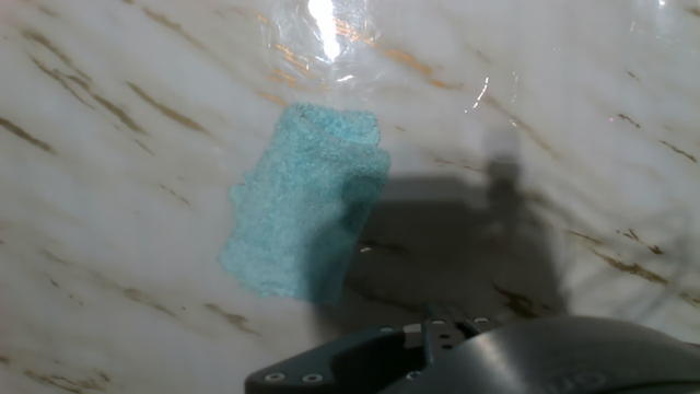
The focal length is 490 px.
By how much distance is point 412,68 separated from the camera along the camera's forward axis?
40.2 centimetres

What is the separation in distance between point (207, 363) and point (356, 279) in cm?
15.5

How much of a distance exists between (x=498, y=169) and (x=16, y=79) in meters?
0.40

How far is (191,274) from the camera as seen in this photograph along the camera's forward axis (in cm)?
43.0

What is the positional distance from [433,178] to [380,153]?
64 mm

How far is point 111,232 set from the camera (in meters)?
0.42

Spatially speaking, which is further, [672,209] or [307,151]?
[672,209]

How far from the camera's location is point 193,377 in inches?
17.67

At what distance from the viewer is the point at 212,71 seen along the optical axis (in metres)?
0.40

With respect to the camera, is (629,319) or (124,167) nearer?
(124,167)

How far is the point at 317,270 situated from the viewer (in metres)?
0.41

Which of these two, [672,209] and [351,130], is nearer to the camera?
[351,130]

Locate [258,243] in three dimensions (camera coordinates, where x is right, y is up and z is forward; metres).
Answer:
(-0.077, -0.035, 0.388)

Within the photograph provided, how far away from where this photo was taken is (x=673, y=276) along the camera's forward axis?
44.3 cm

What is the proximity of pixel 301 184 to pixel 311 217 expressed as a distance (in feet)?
0.10

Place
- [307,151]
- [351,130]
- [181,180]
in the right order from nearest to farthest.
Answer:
[307,151] → [351,130] → [181,180]

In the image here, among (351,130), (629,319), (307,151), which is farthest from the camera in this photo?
(629,319)

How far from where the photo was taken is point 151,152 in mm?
409

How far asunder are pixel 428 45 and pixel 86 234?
12.80 inches

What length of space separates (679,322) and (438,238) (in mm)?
238

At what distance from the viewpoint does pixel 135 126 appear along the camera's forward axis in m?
0.40

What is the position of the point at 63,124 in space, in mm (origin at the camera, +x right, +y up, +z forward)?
(-237, 61, 402)

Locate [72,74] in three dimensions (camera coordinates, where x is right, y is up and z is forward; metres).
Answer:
(-0.226, 0.099, 0.395)
